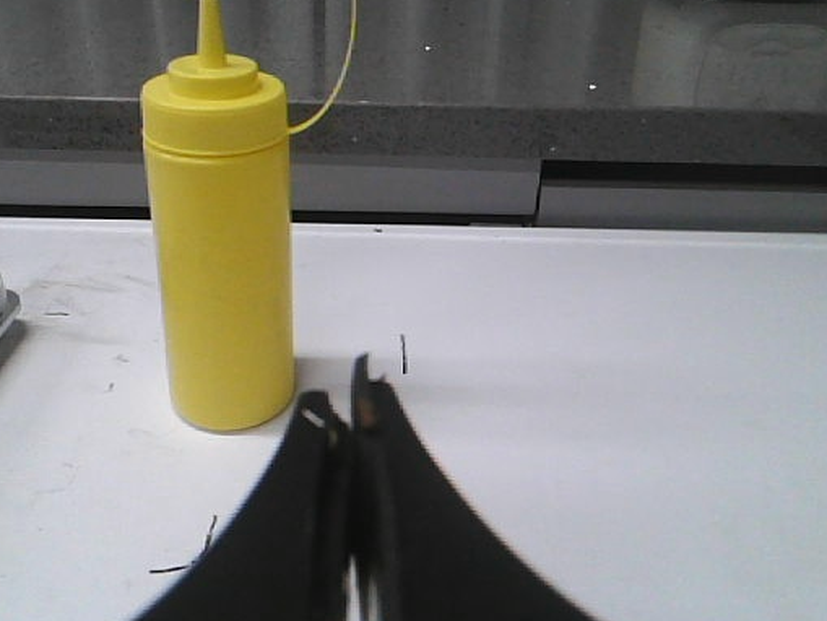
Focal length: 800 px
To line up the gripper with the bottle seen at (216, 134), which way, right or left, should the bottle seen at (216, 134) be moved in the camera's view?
Right.

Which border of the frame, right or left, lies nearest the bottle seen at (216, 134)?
Left.

